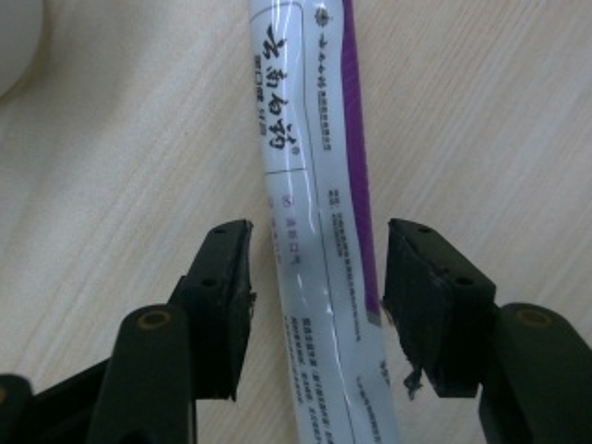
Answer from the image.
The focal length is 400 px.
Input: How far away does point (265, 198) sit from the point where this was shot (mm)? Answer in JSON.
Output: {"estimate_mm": 135}
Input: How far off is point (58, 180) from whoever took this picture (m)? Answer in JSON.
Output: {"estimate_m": 0.129}
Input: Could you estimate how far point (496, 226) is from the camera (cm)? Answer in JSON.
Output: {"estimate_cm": 14.3}
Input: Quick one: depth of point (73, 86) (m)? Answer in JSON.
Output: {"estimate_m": 0.127}
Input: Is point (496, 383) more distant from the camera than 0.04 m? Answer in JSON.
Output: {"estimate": true}
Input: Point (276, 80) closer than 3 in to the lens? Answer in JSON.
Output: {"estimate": false}
